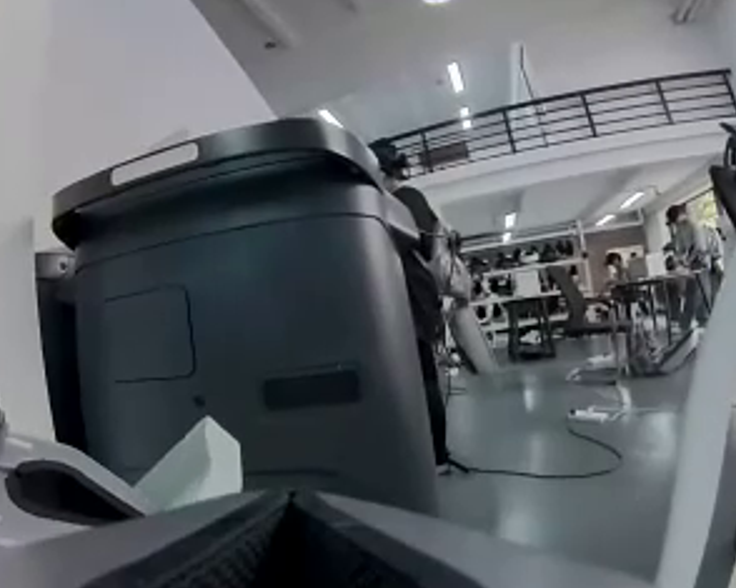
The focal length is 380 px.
[request] Please tell me the depth of the surface at [439, 566] as seen from the camera. I need it in centimeters. No need to be exact. Leave out the unit.
[reply] 7
[request] If you stretched a string from the surface at [439, 566] straight to the dish at [196, 459], how long would it be, in centimeters? No need to be exact. Leave out the unit.
[reply] 18
[request] What is the depth value of the dish at [196, 459], in centimeters? No need to be exact. Leave out the unit.
[reply] 20
[request] Tell me the distance between the camera and the surface at [206, 171]. I need it in centimeters. No need to be exact. Leave out the unit.
[reply] 40
[request] how far away is the surface at [346, 58] from the camera in this shot
I need it in centimeters. No need to be exact. Leave out the unit.
[reply] 534
